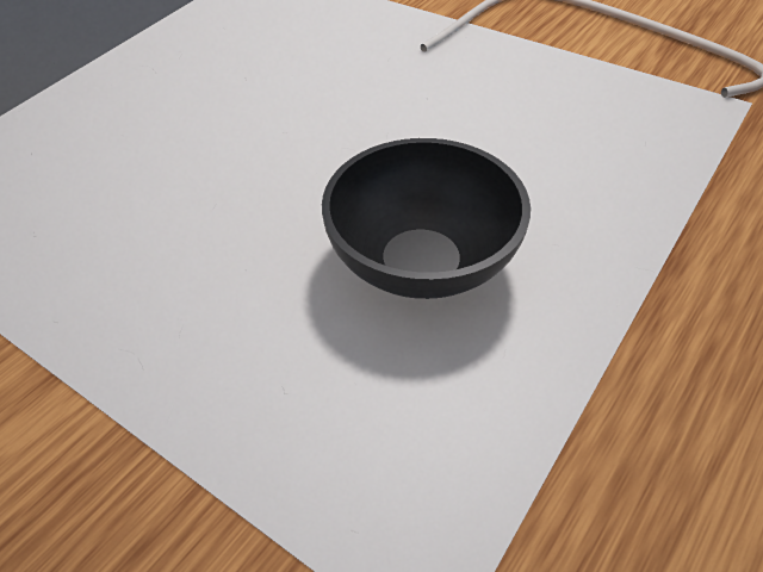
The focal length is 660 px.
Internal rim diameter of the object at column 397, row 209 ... 8.4 centimeters
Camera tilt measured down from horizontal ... 49 degrees
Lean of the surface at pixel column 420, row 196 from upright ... 44 degrees
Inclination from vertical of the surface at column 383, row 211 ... 48 degrees
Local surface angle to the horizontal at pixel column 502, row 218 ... 60 degrees
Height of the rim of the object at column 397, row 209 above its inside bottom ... 3.5 centimeters
